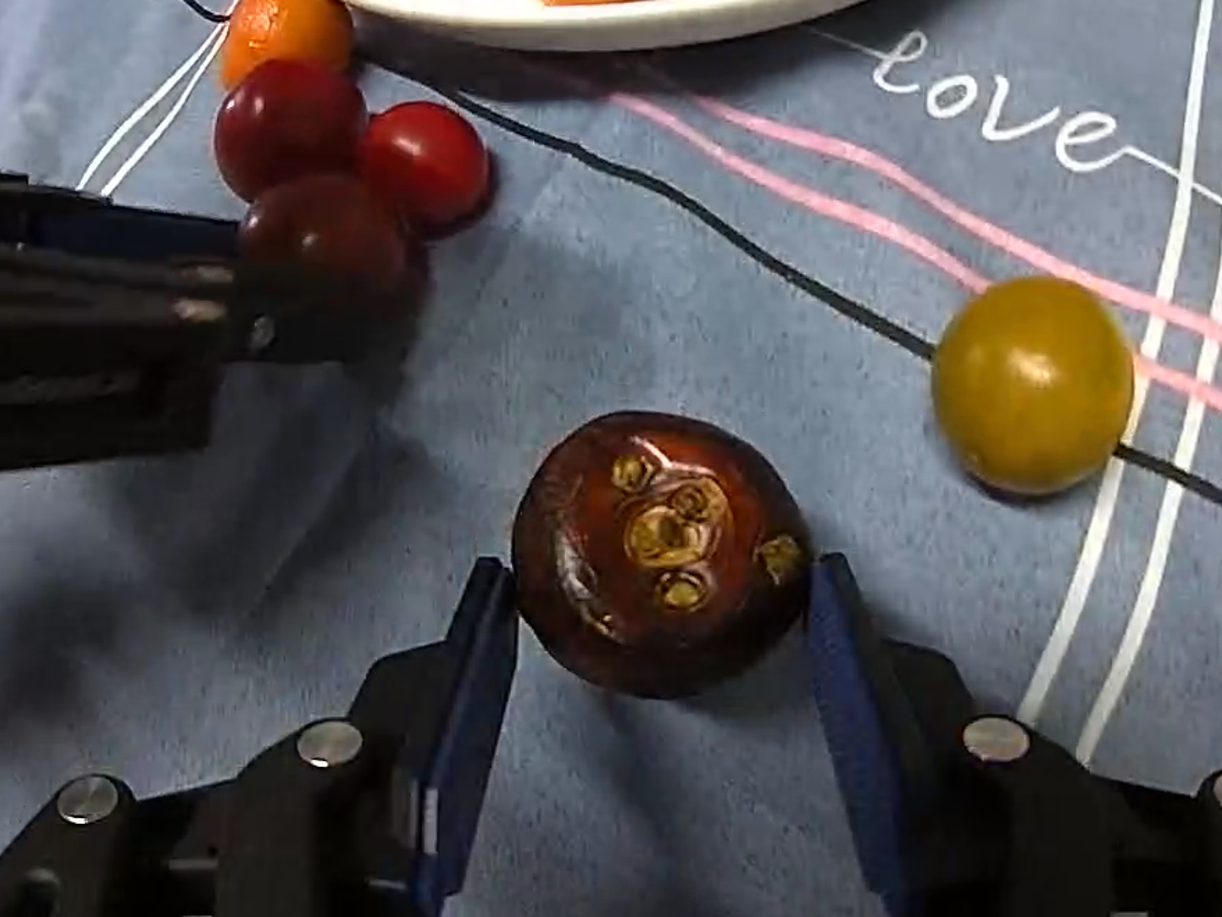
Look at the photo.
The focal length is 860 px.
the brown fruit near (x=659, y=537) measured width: 41 millimetres
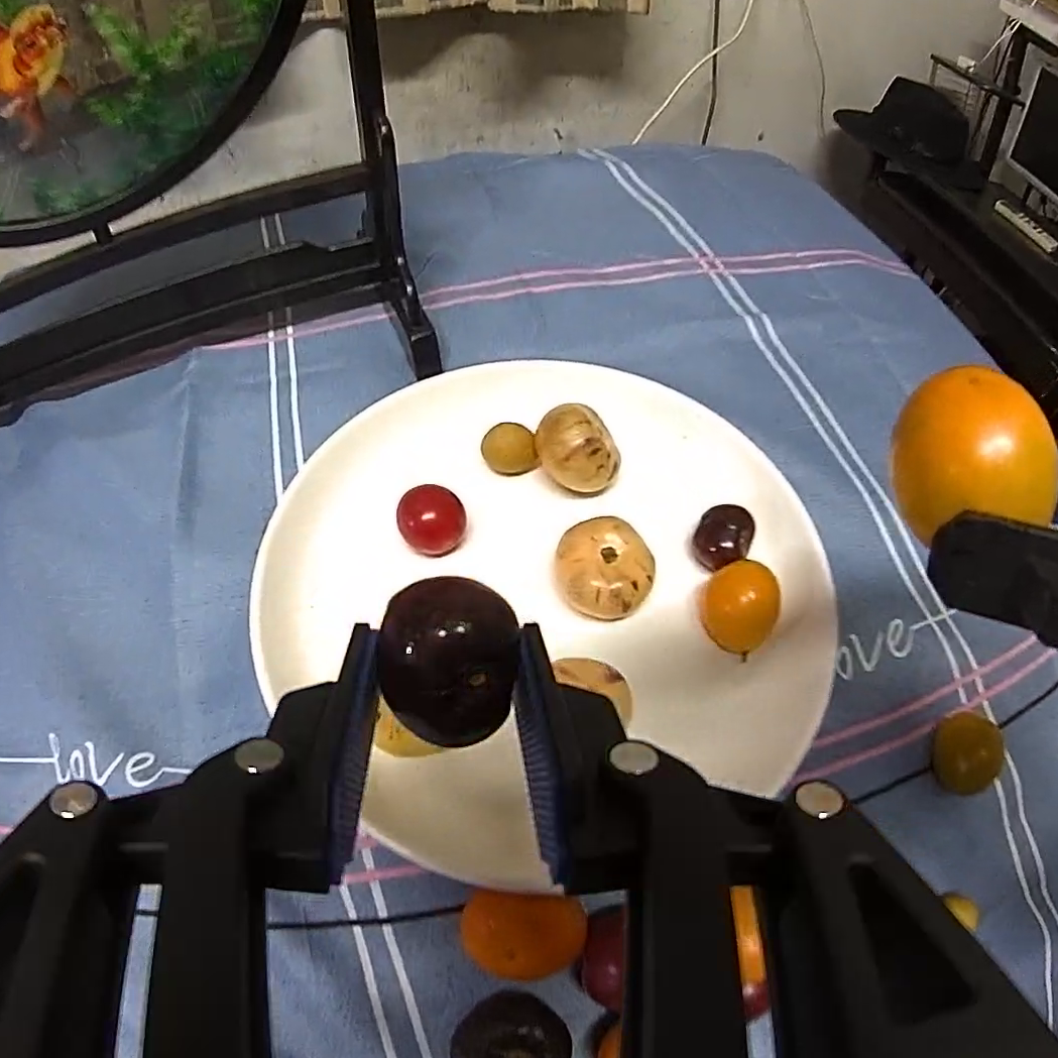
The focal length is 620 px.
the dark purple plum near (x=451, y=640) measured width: 25 millimetres
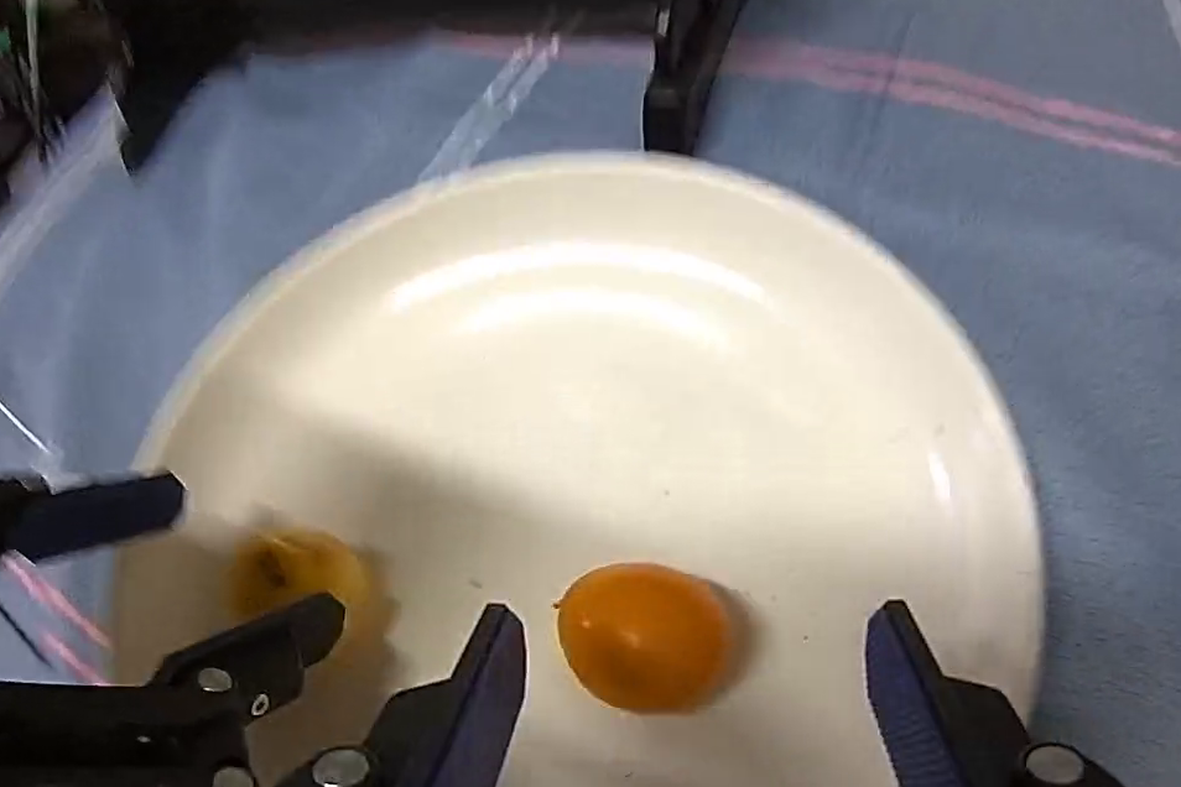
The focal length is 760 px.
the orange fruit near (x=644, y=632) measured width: 39 millimetres
